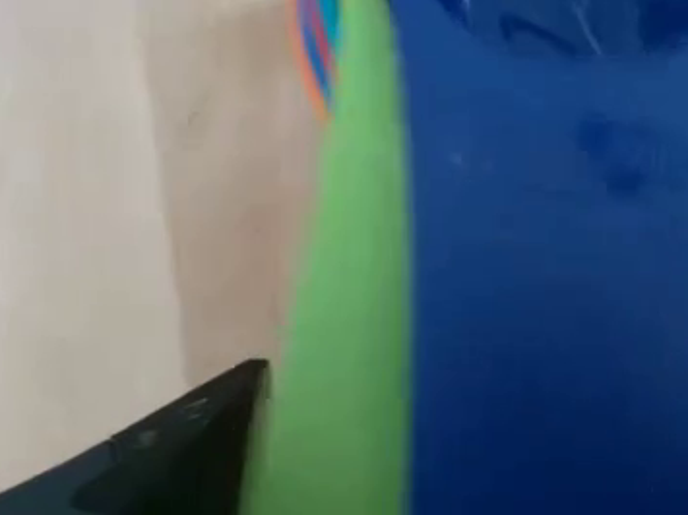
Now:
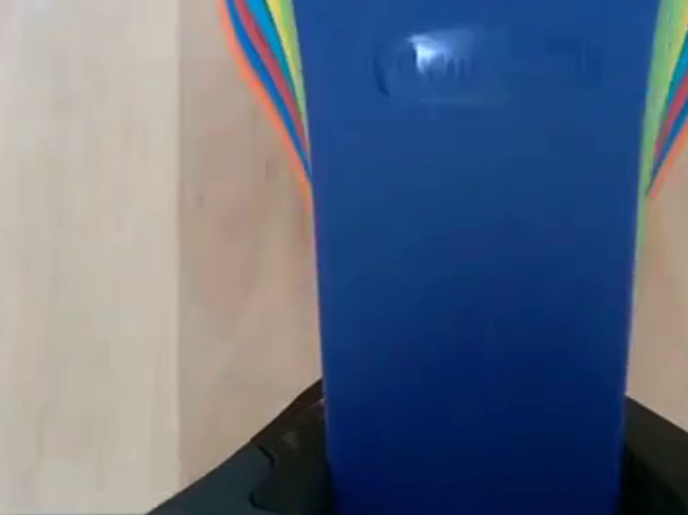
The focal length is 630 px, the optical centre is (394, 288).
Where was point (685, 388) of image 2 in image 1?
out of view
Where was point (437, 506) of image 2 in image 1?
moved
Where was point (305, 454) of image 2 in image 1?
on the gripper
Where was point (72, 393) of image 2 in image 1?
out of view
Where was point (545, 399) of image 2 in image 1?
on the gripper
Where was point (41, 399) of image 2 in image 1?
out of view
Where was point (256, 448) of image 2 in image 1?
on the gripper
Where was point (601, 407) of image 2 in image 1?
on the gripper
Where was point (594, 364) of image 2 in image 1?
on the gripper
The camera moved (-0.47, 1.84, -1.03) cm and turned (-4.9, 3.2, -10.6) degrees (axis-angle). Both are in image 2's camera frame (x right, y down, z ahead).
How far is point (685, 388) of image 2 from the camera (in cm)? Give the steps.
Same point in image 1: out of view, so can't triangulate
Depth ≈ 14.8 cm
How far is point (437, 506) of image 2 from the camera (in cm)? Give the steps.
Same point in image 1: it moved, so can't triangulate
Depth ≈ 7.0 cm
